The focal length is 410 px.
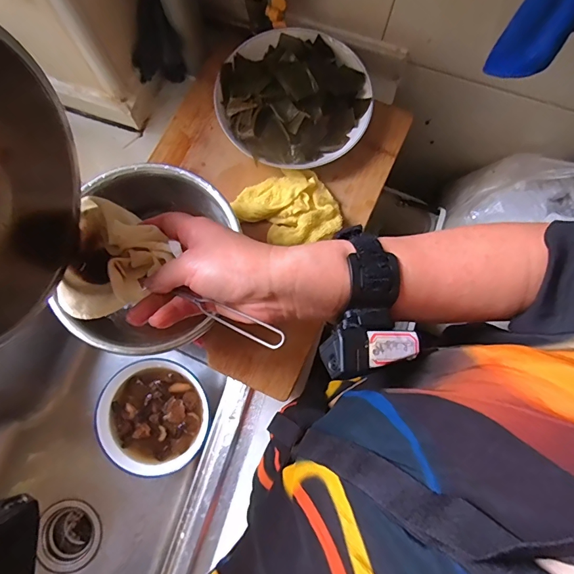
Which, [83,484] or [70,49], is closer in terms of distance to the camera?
[70,49]

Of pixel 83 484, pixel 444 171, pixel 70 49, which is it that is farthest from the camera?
pixel 444 171

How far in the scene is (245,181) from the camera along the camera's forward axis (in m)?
0.575

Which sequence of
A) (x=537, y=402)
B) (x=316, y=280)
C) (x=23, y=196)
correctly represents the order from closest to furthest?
(x=537, y=402) < (x=316, y=280) < (x=23, y=196)

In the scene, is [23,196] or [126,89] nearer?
[23,196]

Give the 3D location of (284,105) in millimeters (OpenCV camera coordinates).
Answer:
(-4, -236, 530)

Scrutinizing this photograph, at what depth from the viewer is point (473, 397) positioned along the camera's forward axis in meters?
0.214

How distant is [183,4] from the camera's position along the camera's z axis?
0.525 m

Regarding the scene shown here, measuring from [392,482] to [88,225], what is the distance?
1.084 ft

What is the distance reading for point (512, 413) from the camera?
0.628 ft

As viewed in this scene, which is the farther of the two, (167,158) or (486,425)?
(167,158)

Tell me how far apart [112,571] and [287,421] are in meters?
0.519

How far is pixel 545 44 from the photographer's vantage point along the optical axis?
38.9 cm

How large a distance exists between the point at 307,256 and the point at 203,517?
414mm

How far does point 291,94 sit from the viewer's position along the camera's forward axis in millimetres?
525

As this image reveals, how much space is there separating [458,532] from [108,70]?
613 millimetres

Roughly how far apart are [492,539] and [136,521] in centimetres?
70.4

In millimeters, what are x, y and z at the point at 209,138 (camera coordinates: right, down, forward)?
(-110, -211, 581)

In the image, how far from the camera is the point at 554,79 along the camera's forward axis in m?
0.593

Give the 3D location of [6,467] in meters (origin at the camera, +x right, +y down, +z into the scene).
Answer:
(-0.474, 0.306, 0.692)

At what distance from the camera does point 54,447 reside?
0.730 metres

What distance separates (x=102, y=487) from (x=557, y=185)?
0.922 metres

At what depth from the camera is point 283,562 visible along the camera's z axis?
0.243 metres
